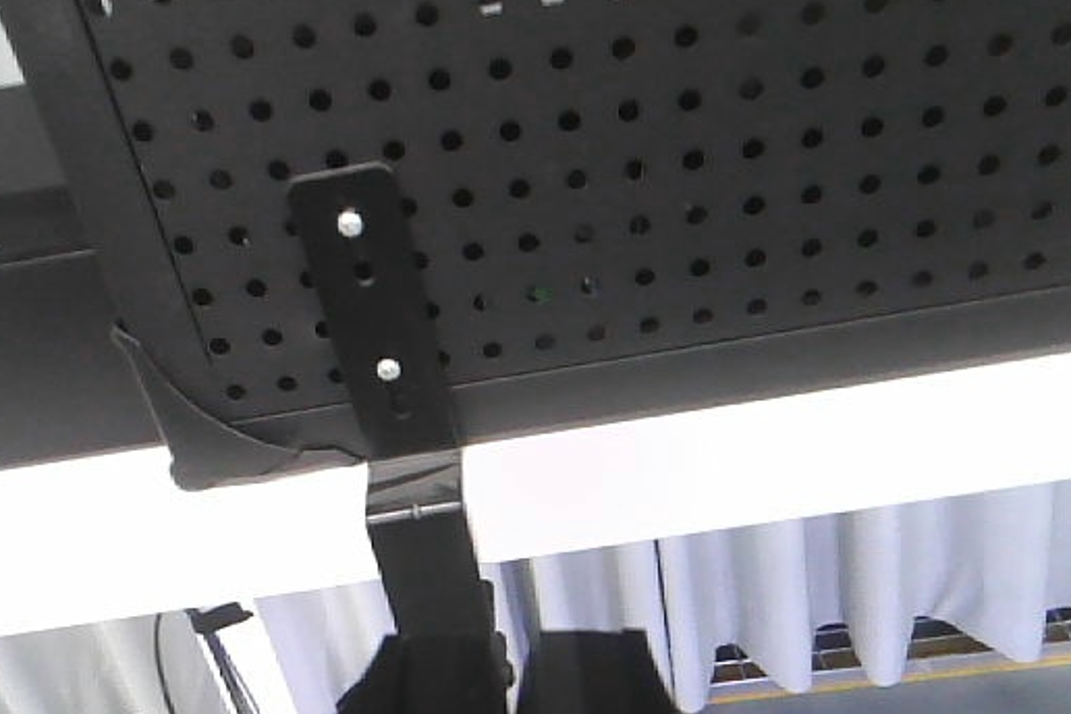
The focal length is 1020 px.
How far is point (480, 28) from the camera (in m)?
0.27
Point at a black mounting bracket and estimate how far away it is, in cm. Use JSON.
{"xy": [349, 216], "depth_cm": 28.8}
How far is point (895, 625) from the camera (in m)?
1.26
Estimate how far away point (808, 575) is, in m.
1.26
